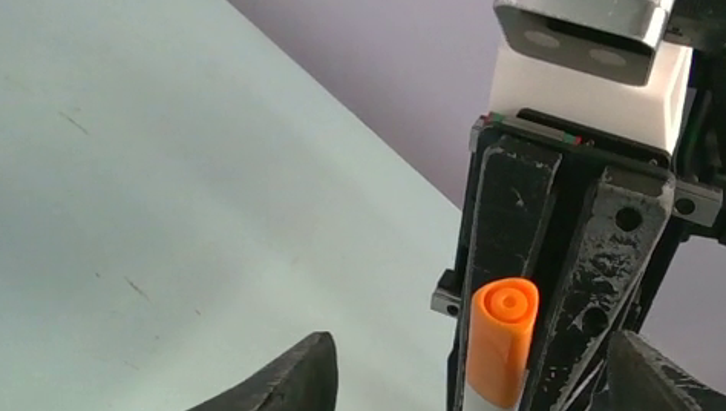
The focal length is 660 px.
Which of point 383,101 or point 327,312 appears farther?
point 383,101

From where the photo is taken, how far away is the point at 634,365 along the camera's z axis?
4.43 inches

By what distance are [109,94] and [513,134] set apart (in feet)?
1.43

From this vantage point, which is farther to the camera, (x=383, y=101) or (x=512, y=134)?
(x=383, y=101)

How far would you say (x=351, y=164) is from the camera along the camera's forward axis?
65.5 centimetres

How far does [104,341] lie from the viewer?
43.0cm

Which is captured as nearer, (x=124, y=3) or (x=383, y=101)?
(x=124, y=3)

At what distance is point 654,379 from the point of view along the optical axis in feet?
0.33

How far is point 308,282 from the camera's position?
1.766 feet

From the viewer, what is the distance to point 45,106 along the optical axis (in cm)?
52.0

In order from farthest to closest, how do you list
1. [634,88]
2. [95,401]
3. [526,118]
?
1. [95,401]
2. [526,118]
3. [634,88]

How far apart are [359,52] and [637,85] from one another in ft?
1.86

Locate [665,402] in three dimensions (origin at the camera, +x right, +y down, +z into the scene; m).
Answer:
(0.046, 0.030, 0.093)

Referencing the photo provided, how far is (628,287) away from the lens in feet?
0.59

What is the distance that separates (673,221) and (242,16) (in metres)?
0.59

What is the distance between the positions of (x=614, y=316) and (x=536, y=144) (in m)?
0.06

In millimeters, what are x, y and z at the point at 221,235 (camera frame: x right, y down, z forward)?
(-104, 24, 524)

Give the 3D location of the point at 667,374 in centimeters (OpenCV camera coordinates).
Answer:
(5.1, 2.8, 10.1)

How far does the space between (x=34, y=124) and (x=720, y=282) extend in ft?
2.09

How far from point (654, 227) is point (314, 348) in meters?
0.10

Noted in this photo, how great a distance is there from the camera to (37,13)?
0.57m

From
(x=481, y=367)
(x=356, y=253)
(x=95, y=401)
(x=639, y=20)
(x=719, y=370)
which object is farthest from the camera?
(x=719, y=370)

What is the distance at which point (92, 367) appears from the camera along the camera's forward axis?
1.365ft
